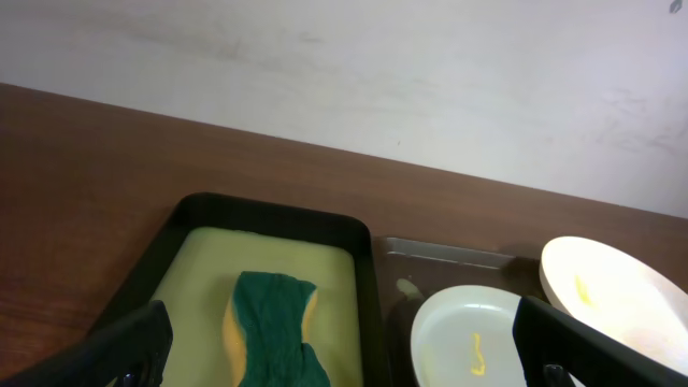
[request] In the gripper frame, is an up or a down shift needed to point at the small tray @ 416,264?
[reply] Down.
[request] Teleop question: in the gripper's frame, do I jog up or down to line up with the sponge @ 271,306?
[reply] Down.
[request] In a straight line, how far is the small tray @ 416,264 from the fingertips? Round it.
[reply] About 31 centimetres.
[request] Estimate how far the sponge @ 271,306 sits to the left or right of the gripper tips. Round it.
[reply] Left 5 centimetres.
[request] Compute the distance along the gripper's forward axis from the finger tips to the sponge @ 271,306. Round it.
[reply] About 13 centimetres.
